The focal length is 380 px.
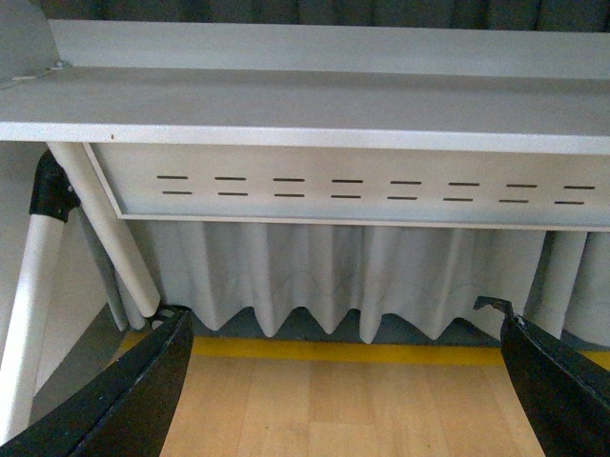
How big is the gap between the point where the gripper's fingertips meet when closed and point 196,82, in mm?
514

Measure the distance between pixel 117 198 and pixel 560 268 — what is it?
78.4cm

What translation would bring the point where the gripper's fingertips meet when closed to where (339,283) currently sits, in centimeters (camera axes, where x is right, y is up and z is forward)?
(6.2, -7.9, 67.7)

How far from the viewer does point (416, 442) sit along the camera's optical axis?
0.665 meters

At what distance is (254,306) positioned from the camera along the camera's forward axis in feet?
2.581

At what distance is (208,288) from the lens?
2.493 feet

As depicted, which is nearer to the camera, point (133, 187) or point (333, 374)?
point (133, 187)

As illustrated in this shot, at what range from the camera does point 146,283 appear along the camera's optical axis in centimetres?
70.0

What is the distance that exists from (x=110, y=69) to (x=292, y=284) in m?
0.500

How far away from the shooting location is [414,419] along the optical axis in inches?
27.63

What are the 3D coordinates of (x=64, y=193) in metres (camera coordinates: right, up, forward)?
(-0.361, 0.060, 0.566)

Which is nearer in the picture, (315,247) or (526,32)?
(526,32)

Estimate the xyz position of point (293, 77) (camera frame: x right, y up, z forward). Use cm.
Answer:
(-1.7, 22.6, 54.7)

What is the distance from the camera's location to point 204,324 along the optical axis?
84.9cm

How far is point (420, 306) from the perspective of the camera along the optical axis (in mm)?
815

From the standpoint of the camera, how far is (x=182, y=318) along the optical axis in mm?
93

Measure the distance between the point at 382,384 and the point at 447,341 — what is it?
19.0cm

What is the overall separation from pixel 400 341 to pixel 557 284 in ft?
1.078

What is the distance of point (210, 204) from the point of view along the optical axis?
2.004 ft

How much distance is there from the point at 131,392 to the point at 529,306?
0.874 meters

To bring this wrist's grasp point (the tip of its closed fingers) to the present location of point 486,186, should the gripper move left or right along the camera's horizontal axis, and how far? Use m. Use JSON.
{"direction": "right", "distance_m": 0.268}

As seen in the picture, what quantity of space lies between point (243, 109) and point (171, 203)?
244 mm

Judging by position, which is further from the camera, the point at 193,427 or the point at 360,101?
the point at 193,427

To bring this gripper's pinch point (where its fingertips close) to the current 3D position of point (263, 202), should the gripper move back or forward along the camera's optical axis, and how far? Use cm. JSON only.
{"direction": "forward", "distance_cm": 51.2}

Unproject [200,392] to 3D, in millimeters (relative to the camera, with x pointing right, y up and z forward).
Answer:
(-205, -313, 744)
